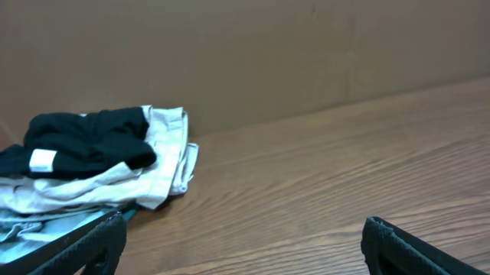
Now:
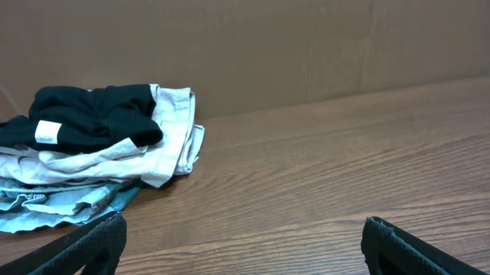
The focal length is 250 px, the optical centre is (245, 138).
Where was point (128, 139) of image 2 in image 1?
[122, 163]
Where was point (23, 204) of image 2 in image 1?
[19, 233]
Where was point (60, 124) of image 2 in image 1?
[54, 152]
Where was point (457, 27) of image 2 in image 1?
[436, 37]
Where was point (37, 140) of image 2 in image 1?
[32, 169]
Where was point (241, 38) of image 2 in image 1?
[230, 57]
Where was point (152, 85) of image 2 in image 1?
[145, 107]
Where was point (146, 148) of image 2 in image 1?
[141, 170]
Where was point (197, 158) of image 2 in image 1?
[191, 177]
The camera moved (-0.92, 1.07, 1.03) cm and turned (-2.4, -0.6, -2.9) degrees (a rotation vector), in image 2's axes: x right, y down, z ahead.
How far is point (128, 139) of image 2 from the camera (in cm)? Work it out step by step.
Same point in image 1: (122, 163)
Lens distortion: small
Without the rotation = (122, 163) rotated by (2.4, 0.6, 2.9) degrees = (125, 146)
Shift in y = 146 - 139 = 7 px, too small to triangulate
Estimated depth ≈ 34.8 cm
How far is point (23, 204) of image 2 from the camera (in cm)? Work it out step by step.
Same point in image 1: (19, 233)
Lens distortion: small
Without the rotation = (19, 233) rotated by (2.4, 0.6, 2.9) degrees = (23, 209)
Shift in y = 209 - 204 = 5 px, too small to triangulate
Estimated depth ≈ 33.5 cm
